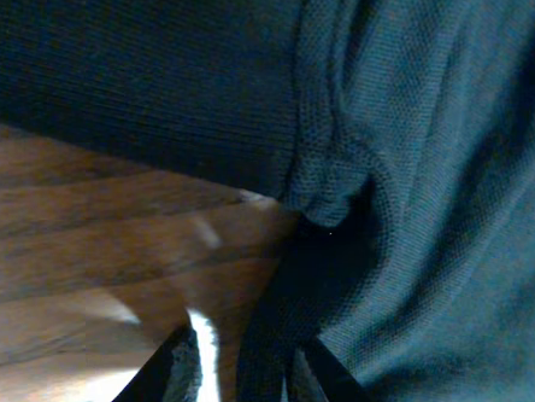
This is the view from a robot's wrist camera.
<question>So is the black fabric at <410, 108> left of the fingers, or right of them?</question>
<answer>For the black fabric at <410, 108>, it's right.</answer>
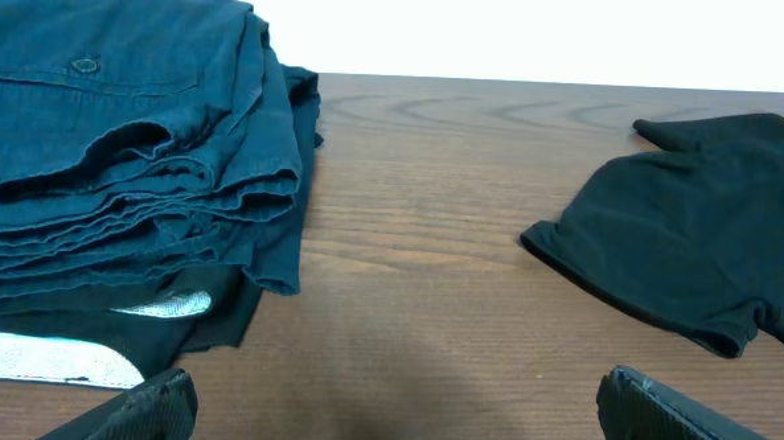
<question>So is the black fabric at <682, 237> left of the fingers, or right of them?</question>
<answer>For the black fabric at <682, 237>, it's right.</answer>
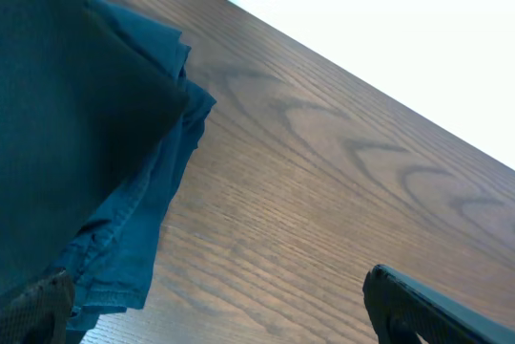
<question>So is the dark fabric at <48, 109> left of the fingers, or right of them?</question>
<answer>For the dark fabric at <48, 109>, it's left.</answer>
